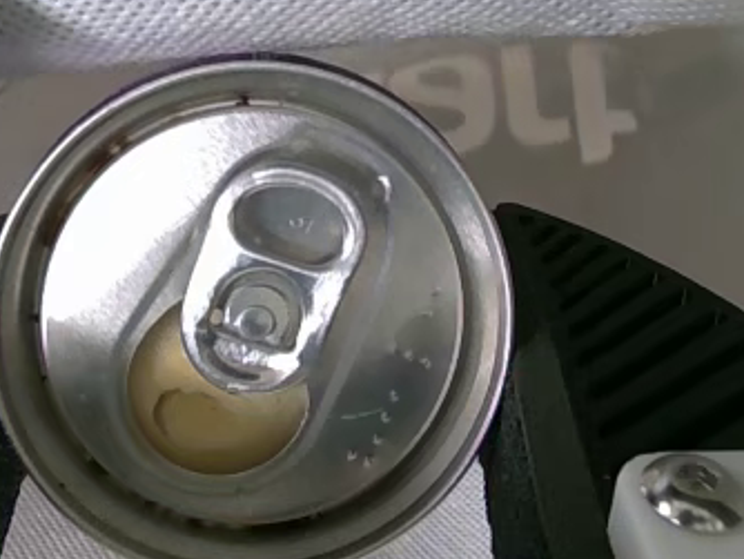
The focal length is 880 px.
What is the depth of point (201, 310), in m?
0.089
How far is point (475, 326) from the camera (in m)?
0.092
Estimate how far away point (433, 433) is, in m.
0.091
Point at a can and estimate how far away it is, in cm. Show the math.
Pixel: (246, 312)
Edges: (22, 456), (471, 187)
Size in the image = √((471 - 22)² + (456 - 187)²) = 523 px
True size ≈ 5.4 cm
Depth = focal length × true size / size in the image = 880 × 5.4 / 523 = 9.1 cm
